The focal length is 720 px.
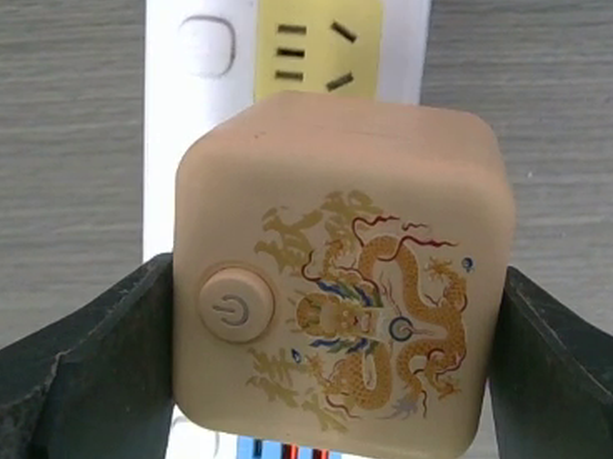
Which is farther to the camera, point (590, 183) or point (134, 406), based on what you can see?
point (590, 183)

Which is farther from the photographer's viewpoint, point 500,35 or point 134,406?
point 500,35

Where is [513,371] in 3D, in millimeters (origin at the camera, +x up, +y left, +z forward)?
(-23, -34, 118)

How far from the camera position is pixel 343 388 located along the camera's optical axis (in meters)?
0.123

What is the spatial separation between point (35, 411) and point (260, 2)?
5.60 inches

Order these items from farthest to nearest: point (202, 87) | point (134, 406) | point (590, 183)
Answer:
point (590, 183) > point (202, 87) > point (134, 406)

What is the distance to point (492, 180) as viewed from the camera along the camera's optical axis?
0.365 ft

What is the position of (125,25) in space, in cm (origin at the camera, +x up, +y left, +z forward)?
(6.6, 5.8, 23.3)

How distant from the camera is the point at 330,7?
19.2 centimetres

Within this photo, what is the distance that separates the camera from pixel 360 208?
0.376 ft

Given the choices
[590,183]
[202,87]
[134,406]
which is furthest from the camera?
[590,183]

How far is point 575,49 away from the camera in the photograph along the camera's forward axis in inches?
8.41

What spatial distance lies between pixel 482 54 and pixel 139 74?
0.110 m

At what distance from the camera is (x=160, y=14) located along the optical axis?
0.200m

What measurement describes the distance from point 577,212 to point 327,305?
13.9 centimetres

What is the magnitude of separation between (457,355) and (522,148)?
125mm

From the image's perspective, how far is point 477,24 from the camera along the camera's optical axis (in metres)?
0.216

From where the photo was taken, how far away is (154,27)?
20.2 cm

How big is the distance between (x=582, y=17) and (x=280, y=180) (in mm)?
140

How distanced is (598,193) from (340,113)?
12.1cm

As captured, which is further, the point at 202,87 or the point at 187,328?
the point at 202,87

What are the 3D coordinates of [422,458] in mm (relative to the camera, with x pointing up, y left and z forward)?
(-39, -20, 125)

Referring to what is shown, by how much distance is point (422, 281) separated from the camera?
4.55 inches
